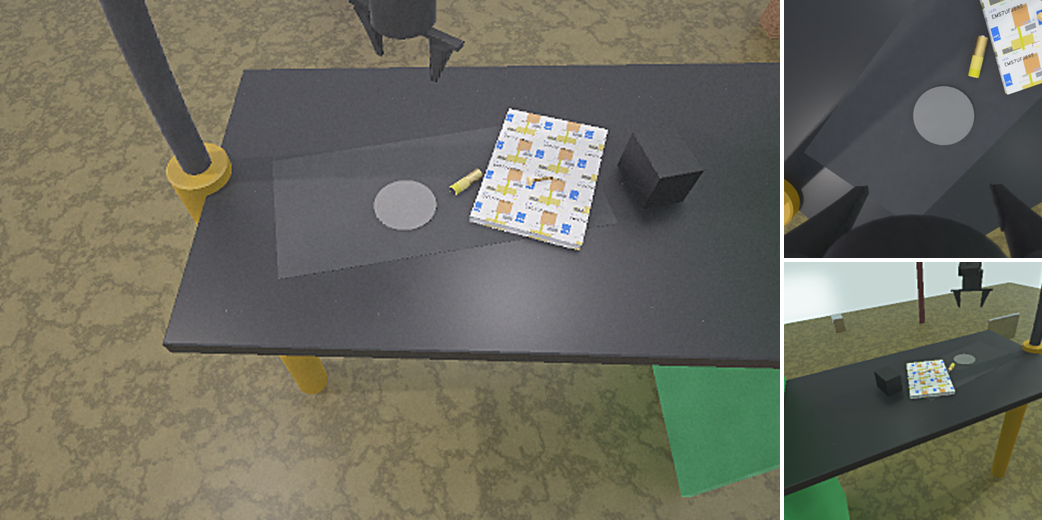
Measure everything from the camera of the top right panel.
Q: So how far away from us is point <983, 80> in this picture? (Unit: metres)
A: 0.313 m
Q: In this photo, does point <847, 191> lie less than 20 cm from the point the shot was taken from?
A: no
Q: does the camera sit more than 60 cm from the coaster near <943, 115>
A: no
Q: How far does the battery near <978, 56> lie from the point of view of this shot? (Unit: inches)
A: 11.4 in
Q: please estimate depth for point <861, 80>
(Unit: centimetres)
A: 33.6 cm
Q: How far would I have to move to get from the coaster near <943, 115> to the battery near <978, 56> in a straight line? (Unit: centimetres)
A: 9.1 cm
